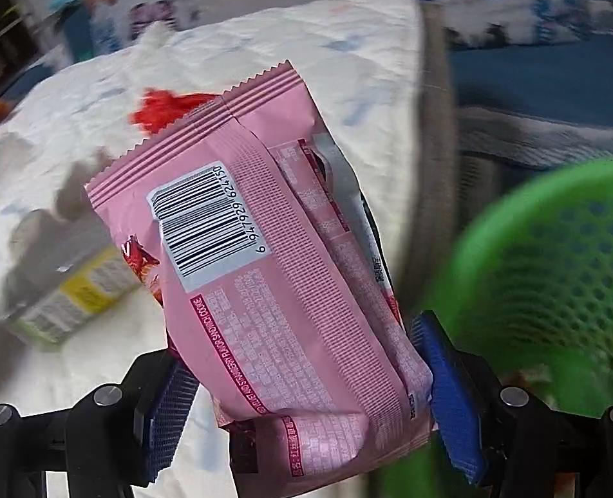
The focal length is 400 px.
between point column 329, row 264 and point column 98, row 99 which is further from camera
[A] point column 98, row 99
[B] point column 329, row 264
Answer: A
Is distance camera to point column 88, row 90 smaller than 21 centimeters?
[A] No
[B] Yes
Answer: A
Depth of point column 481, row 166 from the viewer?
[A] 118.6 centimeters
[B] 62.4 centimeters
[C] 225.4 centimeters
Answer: B
